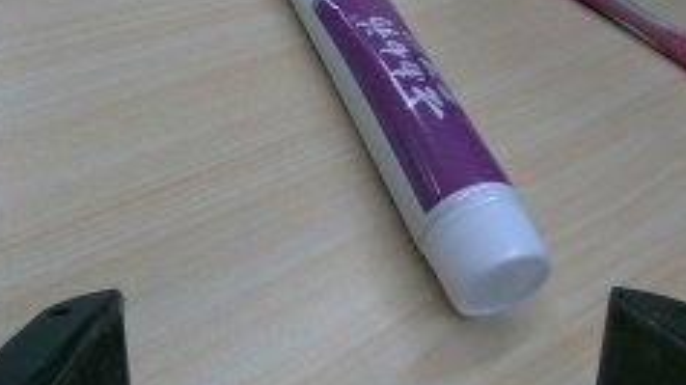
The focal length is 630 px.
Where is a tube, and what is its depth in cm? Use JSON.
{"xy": [392, 91], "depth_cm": 18.5}
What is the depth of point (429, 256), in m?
0.166
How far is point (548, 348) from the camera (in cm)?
17.4
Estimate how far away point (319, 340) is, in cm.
16.1
